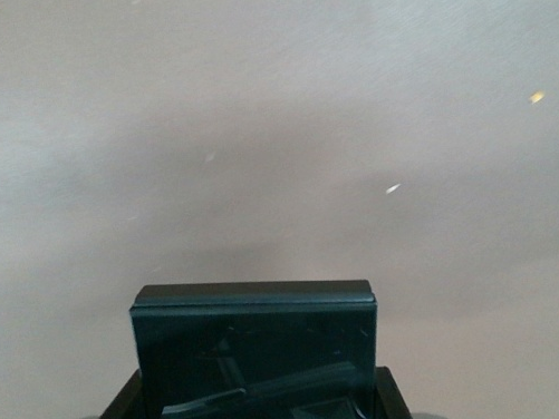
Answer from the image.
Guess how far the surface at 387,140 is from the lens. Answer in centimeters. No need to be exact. 22 cm
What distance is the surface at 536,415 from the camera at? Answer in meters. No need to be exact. 0.26 m
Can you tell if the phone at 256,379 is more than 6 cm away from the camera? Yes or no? yes
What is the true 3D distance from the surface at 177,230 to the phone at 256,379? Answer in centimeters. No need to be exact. 12 cm
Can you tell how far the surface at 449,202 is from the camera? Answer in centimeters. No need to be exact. 23 cm
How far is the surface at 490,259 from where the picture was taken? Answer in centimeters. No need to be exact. 24 cm
